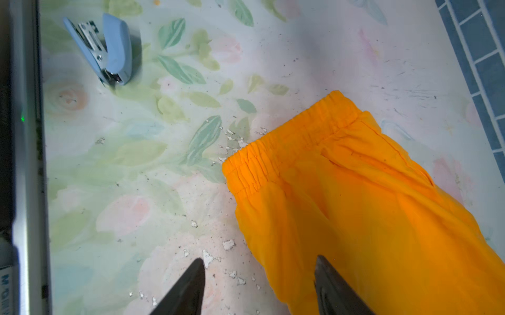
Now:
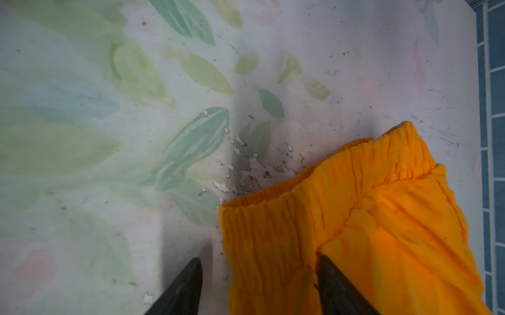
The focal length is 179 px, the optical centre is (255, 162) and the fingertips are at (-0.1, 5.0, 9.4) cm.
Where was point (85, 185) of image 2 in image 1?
[155, 167]
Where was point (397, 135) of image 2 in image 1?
[323, 100]
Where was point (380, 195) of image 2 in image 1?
[326, 142]
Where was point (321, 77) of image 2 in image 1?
[279, 80]
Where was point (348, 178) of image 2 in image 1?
[297, 134]
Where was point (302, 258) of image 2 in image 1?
[266, 176]
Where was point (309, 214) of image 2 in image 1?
[267, 154]
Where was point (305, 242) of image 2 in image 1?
[266, 168]
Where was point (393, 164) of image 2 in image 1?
[329, 120]
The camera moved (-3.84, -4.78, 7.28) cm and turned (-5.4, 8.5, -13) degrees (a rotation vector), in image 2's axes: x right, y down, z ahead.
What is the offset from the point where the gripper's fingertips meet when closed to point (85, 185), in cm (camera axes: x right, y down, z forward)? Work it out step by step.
Match in image 1: (155, 167)
Lens distortion: small
With the camera's turn undone = (155, 167) rotated by (5.4, -8.5, 13) degrees = (120, 121)
Parallax in y = 121 − 185 = -64 px
Pixels from centre = 121 − 162 = -41 px
Depth = (focal length × move down − pixels from centre × move ahead) ÷ parallax = (179 × (-4.78) − (-41) × 7.28) ÷ (-64) = (-855.62 − (-298.48)) ÷ (-64) = -557.14 ÷ (-64) = 8.7 cm
Right of the camera = (x − centre x) × depth ÷ focal length = (85 − 255) × 8.7 ÷ 179 = -8.3 cm
Down from the camera = (y − centre y) × depth ÷ focal length = (185 − 162) × 8.7 ÷ 179 = 1.1 cm
From the fingertips = (right, down, depth) − fingertips = (-8.3, 1.1, 8.7) − (-0.1, 5.0, 9.4) = (-8.2, -3.9, -0.7) cm
Between the fingers? no
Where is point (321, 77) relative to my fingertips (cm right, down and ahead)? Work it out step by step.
Match in image 1: (279, 80)
Lens distortion: small
With the camera's turn undone = (279, 80) rotated by (5.4, -8.5, 13) degrees = (273, 65)
Parallax in x = 273 − 321 = -48 px
Pixels from centre = 273 − 255 = 18 px
Depth = (focal length × move right − pixels from centre × move ahead) ÷ parallax = (179 × (-3.84) − 18 × 7.28) ÷ (-48) = (-687.36 − 131.04) ÷ (-48) = -818.4 ÷ (-48) = 17.1 cm
Right of the camera ≈ 6.3 cm
Down from the camera ≈ -7.7 cm
From the fingertips = (right, down, depth) − fingertips = (6.3, -7.7, 17.1) − (-0.1, 5.0, 9.4) = (6.4, -12.7, 7.7) cm
Between the fingers? no
